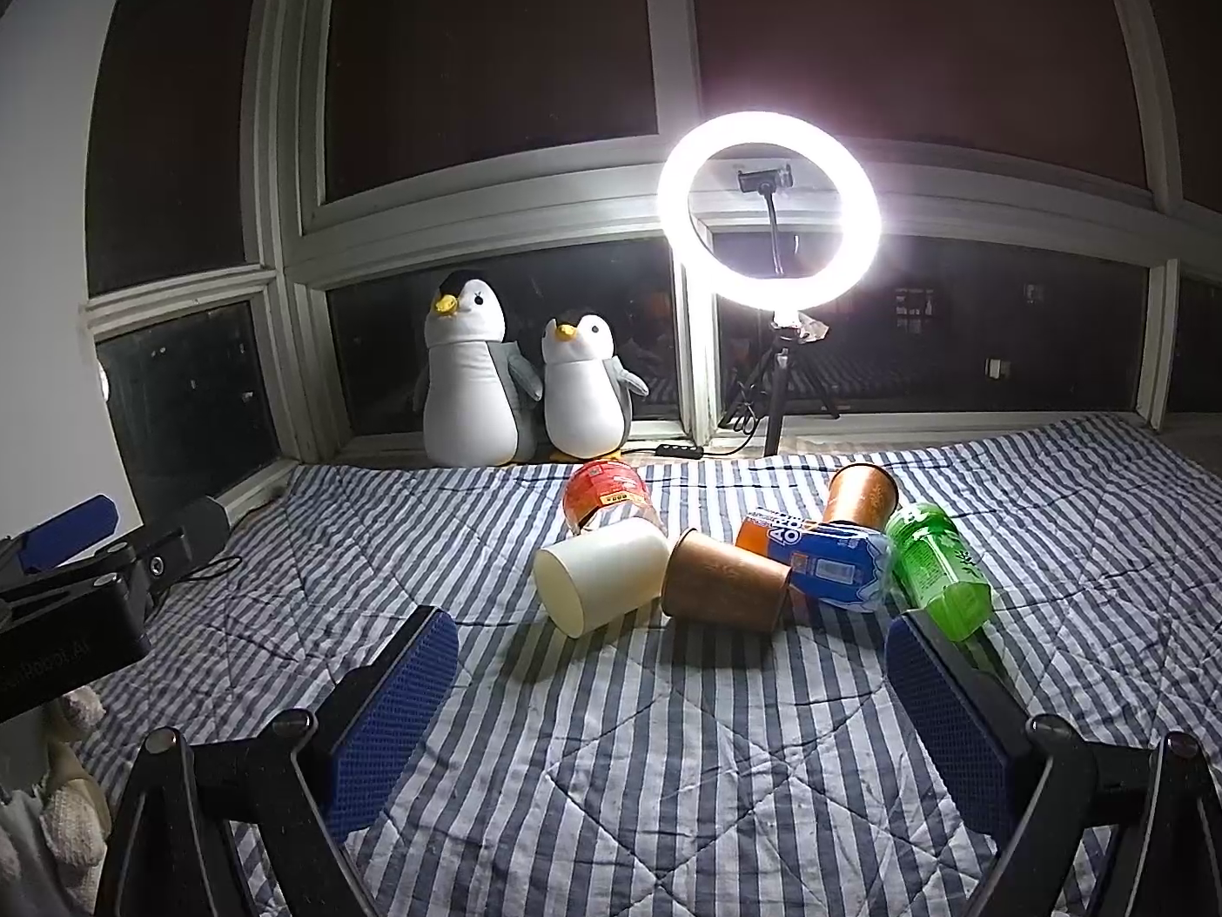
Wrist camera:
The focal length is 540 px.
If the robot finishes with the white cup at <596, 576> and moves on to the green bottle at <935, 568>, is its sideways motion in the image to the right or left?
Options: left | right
right
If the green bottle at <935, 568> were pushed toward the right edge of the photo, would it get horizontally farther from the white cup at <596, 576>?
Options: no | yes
yes
